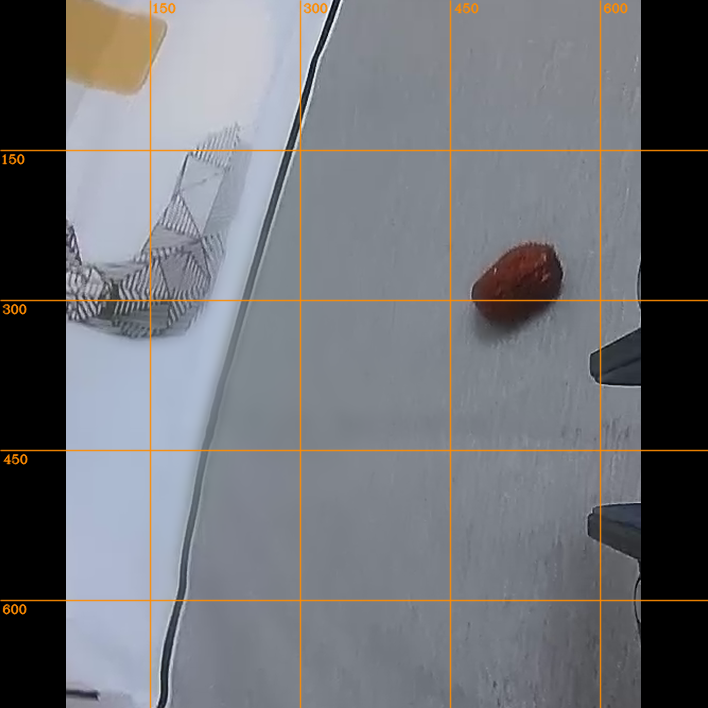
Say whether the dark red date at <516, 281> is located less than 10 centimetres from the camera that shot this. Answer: No
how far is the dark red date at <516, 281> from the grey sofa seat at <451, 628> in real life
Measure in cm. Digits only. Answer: 11.7
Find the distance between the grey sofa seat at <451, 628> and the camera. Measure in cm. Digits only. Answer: 24.3
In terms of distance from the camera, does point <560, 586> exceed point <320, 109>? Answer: No
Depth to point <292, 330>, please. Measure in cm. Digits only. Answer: 33.6
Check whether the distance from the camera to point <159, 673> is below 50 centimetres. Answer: Yes
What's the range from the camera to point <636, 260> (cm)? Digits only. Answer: 25.3
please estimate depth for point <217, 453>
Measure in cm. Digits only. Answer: 33.6
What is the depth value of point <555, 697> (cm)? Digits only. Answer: 21.4
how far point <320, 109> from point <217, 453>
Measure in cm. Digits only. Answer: 17.7
